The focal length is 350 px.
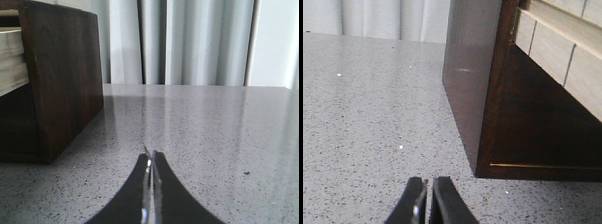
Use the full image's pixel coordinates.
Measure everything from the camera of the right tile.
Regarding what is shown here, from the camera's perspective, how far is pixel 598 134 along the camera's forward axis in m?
0.30

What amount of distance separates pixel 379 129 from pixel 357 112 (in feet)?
0.16

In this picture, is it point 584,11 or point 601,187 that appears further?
point 601,187

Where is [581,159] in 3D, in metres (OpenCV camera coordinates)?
(0.110, 0.041, 0.312)

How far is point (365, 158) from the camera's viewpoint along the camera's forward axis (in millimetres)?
313

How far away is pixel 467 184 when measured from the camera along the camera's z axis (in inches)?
11.63

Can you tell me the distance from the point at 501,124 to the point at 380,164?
111mm

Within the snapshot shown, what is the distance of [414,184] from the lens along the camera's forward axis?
10.5cm

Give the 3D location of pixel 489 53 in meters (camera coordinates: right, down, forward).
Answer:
(0.028, -0.045, 0.272)

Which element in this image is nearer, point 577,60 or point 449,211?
point 449,211

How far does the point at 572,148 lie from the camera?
1.004 ft

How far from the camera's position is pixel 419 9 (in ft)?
2.46

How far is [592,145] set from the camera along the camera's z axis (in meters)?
0.31

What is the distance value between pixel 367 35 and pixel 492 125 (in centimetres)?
53.7

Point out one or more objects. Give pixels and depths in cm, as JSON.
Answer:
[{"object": "dark-brown wooden cabinet", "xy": [477, 73], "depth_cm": 30.5}, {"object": "speckled grey stone countertop", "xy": [310, 130], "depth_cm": 34.8}]

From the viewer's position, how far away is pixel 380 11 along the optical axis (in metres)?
0.73

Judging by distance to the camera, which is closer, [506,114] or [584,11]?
[584,11]

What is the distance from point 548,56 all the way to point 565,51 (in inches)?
0.75
